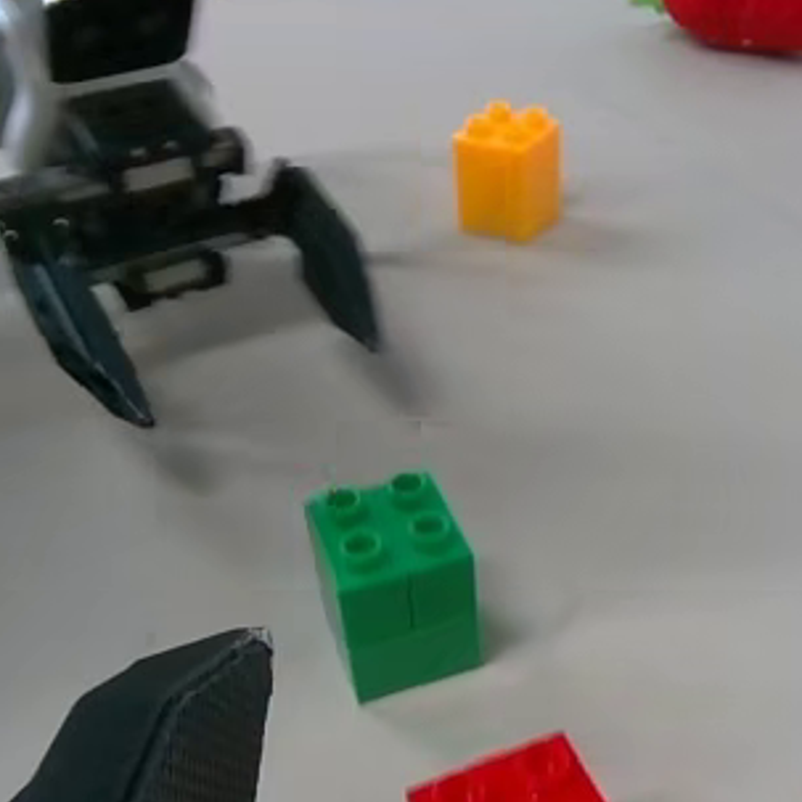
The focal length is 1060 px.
1. the yellow-orange cube, width
Give it in centimetres.
About 4.0 centimetres
